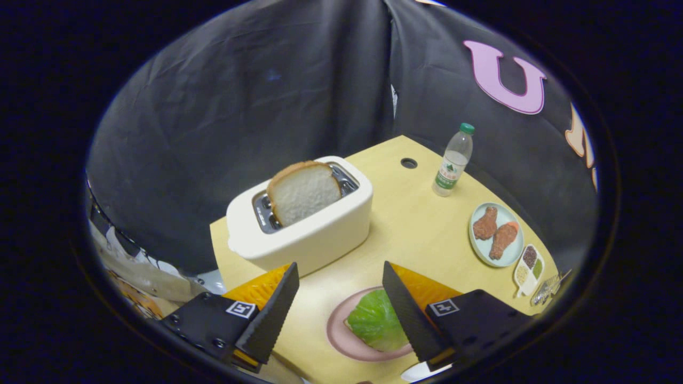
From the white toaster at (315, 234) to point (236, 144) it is 51 centimetres.
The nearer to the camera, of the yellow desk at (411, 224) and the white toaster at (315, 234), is the white toaster.
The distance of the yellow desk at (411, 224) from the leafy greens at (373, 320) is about 25 centimetres.
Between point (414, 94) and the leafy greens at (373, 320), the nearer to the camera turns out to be the leafy greens at (373, 320).
